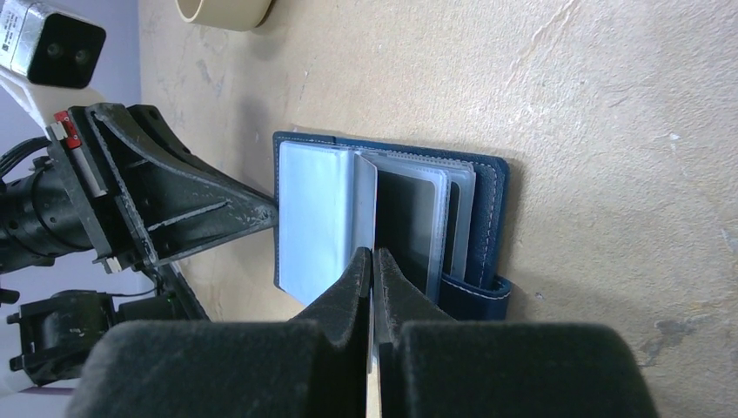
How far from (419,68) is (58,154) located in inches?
7.99

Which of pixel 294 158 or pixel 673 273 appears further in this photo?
pixel 294 158

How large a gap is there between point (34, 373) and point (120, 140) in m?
0.290

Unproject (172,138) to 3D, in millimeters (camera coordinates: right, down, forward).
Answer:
(-137, -52, 253)

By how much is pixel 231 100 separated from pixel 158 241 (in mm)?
134

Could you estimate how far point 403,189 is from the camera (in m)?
0.153

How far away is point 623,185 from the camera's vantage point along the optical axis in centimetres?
10.4

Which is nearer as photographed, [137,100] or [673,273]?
[673,273]

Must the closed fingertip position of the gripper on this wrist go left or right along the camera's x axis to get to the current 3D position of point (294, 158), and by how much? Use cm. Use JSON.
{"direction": "left", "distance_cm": 4.4}

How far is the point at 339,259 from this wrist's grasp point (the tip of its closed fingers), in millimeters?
48

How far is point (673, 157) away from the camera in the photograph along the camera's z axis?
95 millimetres

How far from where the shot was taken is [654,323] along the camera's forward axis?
102 mm

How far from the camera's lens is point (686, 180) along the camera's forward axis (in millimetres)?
94

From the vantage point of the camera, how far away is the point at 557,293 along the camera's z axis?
0.122m

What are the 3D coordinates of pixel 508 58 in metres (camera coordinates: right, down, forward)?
(0.044, -0.052, 0.126)

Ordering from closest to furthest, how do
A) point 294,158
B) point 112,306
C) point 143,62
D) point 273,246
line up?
point 294,158 → point 273,246 → point 112,306 → point 143,62

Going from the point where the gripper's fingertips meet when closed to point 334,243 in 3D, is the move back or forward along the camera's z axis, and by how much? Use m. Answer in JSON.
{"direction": "forward", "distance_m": 0.046}

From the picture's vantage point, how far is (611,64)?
0.339ft

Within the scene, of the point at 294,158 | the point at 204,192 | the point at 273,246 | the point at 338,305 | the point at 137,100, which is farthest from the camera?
the point at 137,100

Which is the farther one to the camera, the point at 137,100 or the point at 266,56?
the point at 137,100

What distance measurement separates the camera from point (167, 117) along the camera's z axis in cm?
46.0

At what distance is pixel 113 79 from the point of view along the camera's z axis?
57.1 centimetres

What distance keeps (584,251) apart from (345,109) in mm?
130

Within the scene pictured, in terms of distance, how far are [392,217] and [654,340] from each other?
96 mm

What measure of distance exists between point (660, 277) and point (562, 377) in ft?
0.302

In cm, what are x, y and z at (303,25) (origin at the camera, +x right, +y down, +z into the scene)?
(-4.2, -11.0, 21.7)

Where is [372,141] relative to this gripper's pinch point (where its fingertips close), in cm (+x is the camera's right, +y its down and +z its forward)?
(0.0, -5.1, 3.2)
